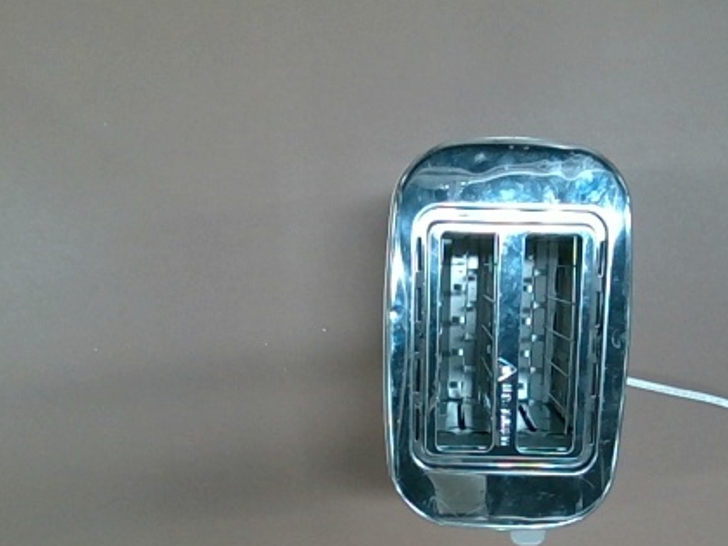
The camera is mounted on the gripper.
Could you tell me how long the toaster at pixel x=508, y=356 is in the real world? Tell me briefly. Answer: The longest measurement of the toaster at pixel x=508, y=356 is around 9.7 inches.
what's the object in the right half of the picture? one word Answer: Toaster
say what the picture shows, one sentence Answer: A shiny metal two-slot toaster seen from above on a plain brownish-grey surface, with a white cord running off to the right.
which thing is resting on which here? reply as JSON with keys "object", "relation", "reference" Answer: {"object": "toaster", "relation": "on", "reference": "brownish-grey surface"}
